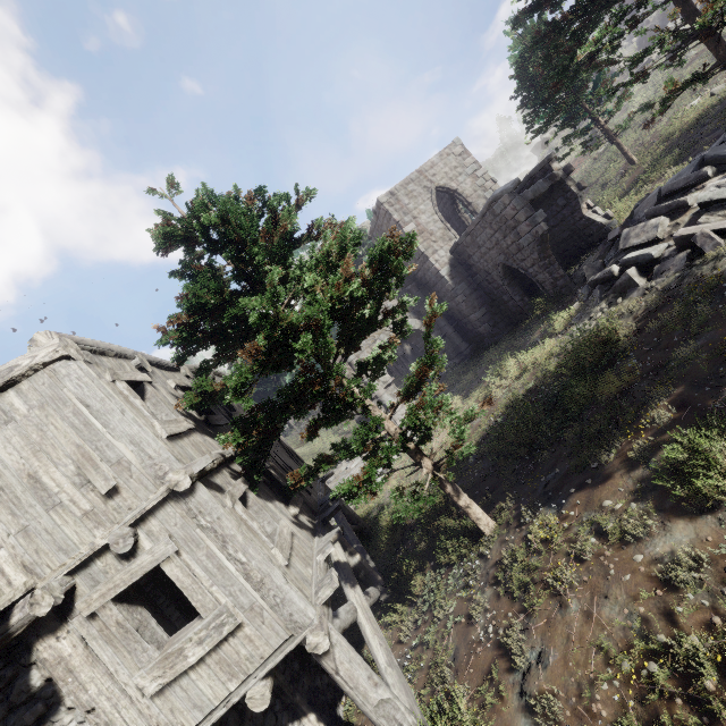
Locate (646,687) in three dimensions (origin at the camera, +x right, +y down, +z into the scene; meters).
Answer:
(2.98, 3.43, 3.83)

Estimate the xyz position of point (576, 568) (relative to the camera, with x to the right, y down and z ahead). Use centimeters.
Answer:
(318, 306, 540)

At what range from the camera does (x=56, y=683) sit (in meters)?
4.51

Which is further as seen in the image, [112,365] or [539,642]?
[112,365]

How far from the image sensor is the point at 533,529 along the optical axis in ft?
21.8

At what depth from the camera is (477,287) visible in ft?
63.0

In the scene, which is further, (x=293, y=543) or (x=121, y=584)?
(x=293, y=543)

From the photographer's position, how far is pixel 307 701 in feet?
24.5

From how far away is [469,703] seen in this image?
17.6 ft

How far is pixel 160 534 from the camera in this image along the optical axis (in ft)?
16.4

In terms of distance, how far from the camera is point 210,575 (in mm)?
4988

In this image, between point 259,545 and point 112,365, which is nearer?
point 259,545

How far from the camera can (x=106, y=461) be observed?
5.05 meters

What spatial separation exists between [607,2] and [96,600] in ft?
58.8

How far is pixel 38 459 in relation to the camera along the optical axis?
16.3ft

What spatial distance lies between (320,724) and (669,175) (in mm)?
20419

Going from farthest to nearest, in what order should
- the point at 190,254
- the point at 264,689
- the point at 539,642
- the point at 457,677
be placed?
the point at 190,254 → the point at 457,677 → the point at 539,642 → the point at 264,689

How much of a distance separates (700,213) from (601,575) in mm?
9558

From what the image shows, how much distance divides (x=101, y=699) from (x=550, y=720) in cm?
547

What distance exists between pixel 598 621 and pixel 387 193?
19.2 m

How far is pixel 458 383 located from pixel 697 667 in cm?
1584

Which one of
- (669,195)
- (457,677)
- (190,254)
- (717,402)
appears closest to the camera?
(717,402)

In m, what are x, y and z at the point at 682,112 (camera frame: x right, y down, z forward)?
(15.17, -11.89, 17.25)
